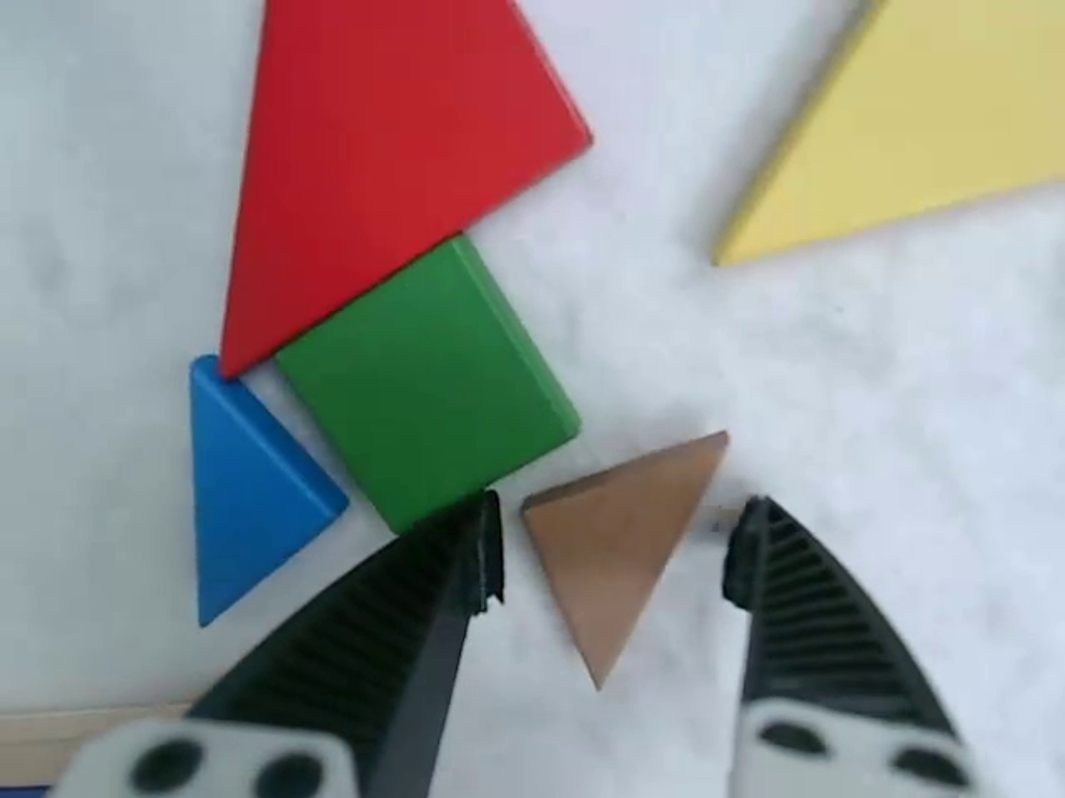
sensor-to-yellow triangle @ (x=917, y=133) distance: 10.3 cm
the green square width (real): 3.8 cm
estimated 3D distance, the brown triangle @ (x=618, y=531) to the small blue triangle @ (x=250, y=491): 6.3 cm
